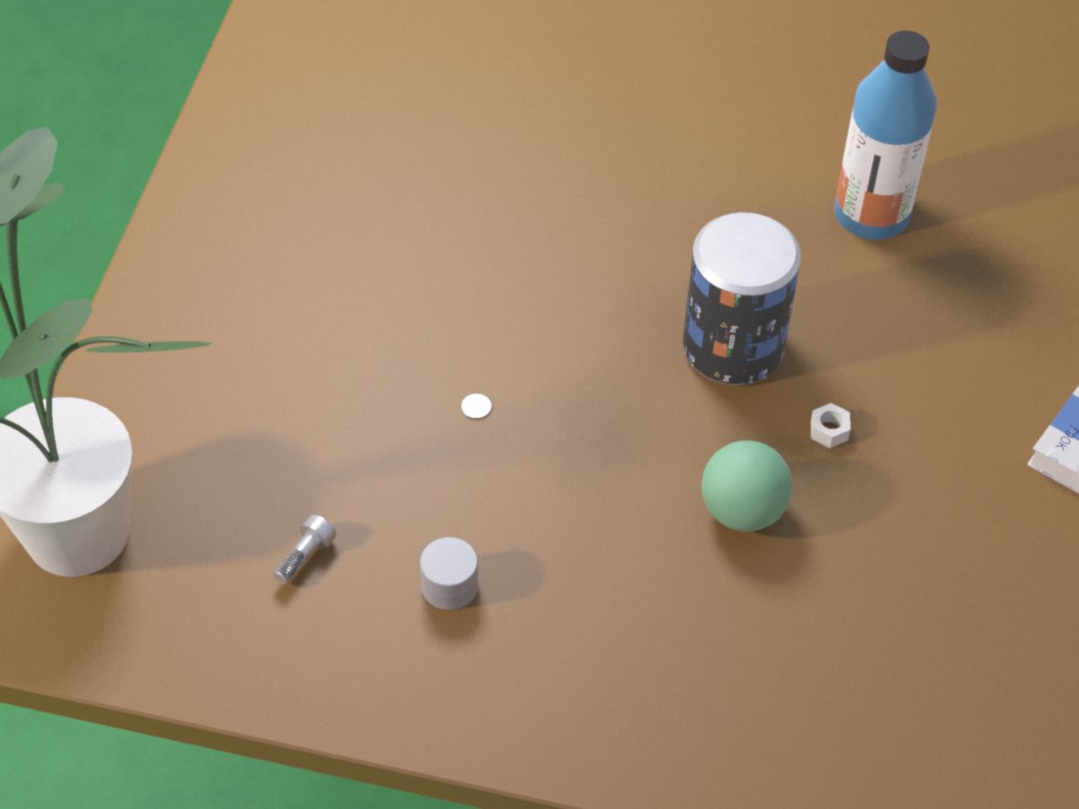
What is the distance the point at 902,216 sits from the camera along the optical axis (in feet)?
5.058

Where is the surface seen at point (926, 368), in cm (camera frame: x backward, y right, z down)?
(-148.2, 28.0, -2.6)

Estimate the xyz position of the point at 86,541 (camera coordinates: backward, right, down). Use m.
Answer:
(-1.326, -0.293, 0.089)

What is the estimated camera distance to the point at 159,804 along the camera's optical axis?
228.0 centimetres

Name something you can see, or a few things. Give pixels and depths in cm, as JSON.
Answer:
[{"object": "can", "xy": [740, 297], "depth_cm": 138.7}, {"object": "bolt", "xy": [311, 539], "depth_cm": 136.8}]

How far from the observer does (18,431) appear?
1279 millimetres

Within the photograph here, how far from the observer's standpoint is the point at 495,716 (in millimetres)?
1311

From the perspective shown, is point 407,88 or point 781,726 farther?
point 407,88

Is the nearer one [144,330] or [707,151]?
[144,330]

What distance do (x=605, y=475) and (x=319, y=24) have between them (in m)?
0.502

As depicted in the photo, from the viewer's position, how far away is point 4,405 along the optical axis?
2602 millimetres

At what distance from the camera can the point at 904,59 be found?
1.424m

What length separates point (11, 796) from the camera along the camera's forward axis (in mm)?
2283

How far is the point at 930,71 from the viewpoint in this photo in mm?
1663

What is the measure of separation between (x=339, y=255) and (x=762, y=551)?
39.7 centimetres

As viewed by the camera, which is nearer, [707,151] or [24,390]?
[707,151]

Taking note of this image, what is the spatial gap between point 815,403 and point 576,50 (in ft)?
1.288

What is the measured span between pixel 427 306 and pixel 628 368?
0.158m
